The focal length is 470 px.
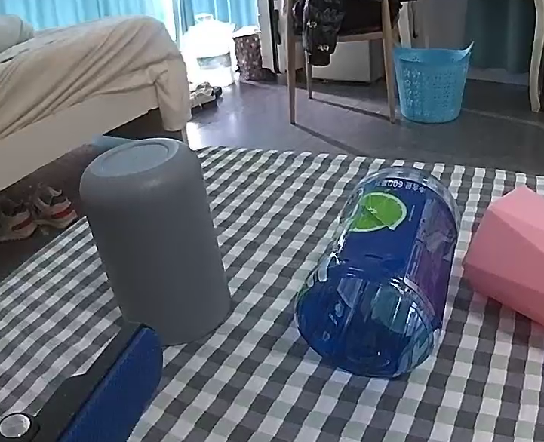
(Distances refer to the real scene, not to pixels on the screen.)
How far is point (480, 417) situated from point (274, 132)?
6.243 ft

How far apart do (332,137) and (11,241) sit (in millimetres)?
1322

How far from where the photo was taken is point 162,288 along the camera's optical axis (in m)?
0.24

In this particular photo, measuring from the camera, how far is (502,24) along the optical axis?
7.051ft

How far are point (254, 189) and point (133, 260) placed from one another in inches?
7.67

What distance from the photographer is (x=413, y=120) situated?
6.457 feet

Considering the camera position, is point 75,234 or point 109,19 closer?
point 75,234

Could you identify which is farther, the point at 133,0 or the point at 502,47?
the point at 133,0

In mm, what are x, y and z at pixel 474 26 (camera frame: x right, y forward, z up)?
(1109, 2267, 1100)

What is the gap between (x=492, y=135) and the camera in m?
1.75

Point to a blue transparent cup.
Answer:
(379, 272)

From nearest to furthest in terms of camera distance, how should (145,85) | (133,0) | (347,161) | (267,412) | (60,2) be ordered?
(267,412), (347,161), (145,85), (60,2), (133,0)

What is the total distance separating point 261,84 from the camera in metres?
2.78

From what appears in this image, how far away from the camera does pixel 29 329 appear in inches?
11.08

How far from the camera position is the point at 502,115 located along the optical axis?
6.331 ft

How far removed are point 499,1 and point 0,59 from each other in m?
2.37

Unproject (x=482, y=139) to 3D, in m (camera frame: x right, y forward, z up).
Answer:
(0.848, 1.733, 0.332)

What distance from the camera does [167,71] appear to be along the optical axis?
163.6 centimetres
